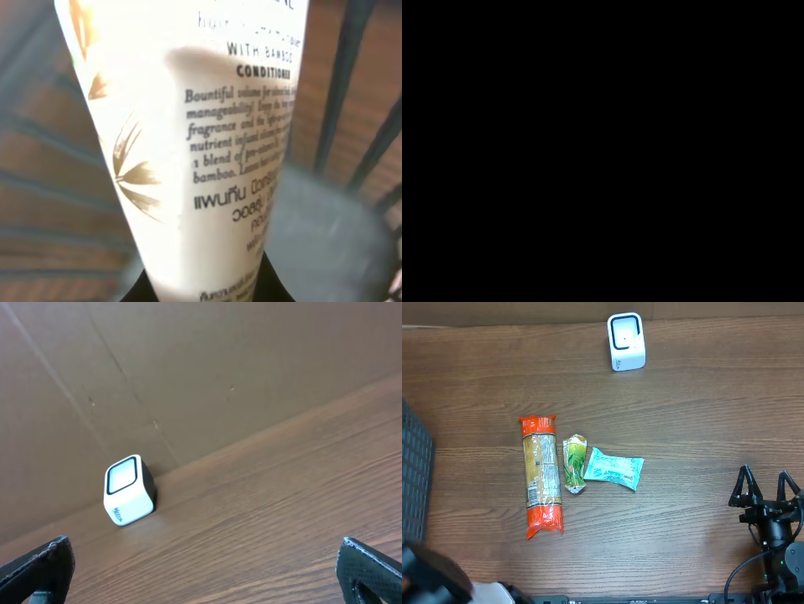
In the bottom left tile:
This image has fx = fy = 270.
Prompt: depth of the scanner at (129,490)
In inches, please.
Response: Roughly 21.0 inches from the viewpoint.

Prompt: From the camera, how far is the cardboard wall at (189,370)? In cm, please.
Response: Maybe 58.6 centimeters.

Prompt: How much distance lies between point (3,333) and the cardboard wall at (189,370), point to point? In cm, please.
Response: It's about 39.8 centimeters.

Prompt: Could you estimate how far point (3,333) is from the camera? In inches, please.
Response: 22.5 inches.

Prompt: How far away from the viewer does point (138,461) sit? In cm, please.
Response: Depth: 58.4 centimeters.

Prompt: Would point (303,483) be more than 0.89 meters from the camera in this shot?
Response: Nope

